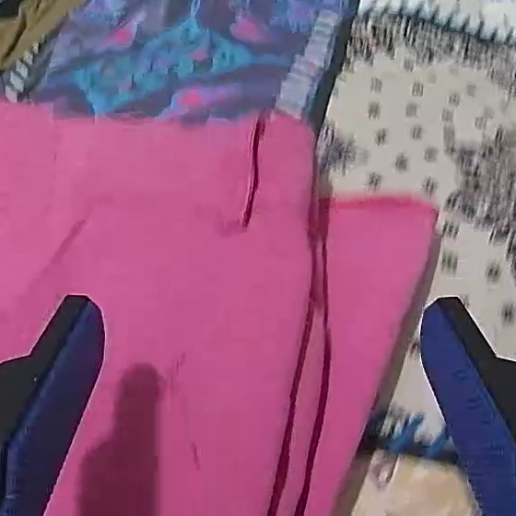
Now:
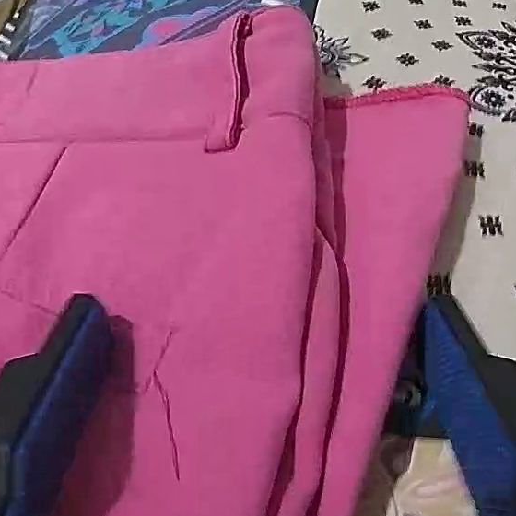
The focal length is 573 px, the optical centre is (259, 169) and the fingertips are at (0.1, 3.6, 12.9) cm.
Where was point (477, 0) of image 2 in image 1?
[463, 113]
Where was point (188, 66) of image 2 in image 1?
[208, 154]
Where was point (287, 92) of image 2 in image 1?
[291, 192]
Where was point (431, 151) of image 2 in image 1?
[408, 252]
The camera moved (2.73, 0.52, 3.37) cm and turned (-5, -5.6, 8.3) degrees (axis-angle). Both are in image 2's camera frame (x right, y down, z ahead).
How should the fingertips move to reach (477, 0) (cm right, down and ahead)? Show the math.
Same point in image 1: (463, 113)
Lens distortion: too large to triangulate
Estimated depth: about 21.9 cm
Right of the camera: about 9.1 cm
Down from the camera: about -7.0 cm
From the fingertips = (right, down, depth) - fingertips = (9.1, -7.0, 21.9) - (0.1, 3.6, 12.9) = (9.0, -10.6, 9.0) cm
Would the fingertips close on that exact spot? no
